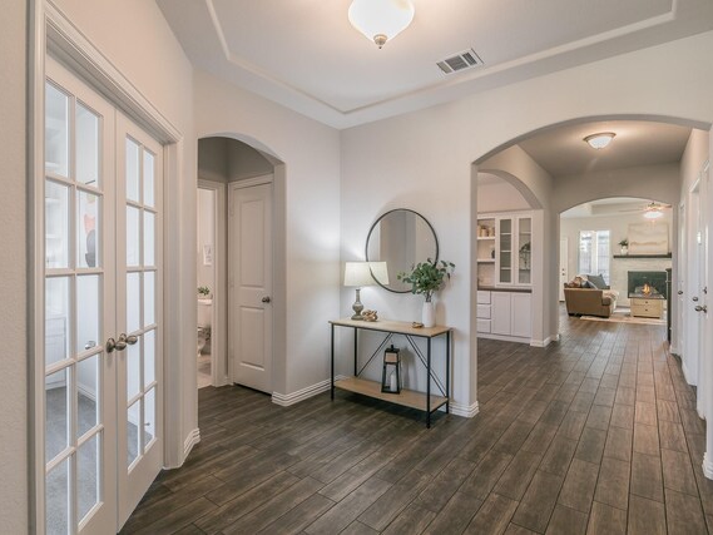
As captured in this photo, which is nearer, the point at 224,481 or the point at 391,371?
the point at 224,481

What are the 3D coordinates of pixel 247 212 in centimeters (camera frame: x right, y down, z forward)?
(-111, -56, 397)

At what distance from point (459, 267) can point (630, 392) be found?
2342 millimetres

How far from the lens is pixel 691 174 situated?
4.28 meters

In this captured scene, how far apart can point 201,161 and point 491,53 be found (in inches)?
109

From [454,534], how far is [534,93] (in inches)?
116

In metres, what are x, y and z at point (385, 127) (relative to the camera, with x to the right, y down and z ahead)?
(0.28, -1.36, 3.76)

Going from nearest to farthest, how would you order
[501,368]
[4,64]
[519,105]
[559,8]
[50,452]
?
[4,64] → [50,452] → [559,8] → [519,105] → [501,368]

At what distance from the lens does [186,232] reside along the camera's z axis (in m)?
2.47

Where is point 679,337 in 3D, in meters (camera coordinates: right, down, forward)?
(4.37, 0.95, 5.26)

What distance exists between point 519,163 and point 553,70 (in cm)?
226

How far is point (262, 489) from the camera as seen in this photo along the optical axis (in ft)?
7.36

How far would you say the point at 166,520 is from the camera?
195cm

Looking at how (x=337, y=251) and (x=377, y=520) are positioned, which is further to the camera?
(x=337, y=251)

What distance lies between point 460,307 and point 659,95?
1.96m

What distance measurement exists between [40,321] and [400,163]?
3.08 meters

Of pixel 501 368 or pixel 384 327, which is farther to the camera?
pixel 501 368

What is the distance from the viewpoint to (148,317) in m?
2.18

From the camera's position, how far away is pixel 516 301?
20.8ft

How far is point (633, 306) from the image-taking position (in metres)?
9.16

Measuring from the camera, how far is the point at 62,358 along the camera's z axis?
4.73ft

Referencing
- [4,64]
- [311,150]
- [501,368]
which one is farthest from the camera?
[501,368]

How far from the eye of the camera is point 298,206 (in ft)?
11.9
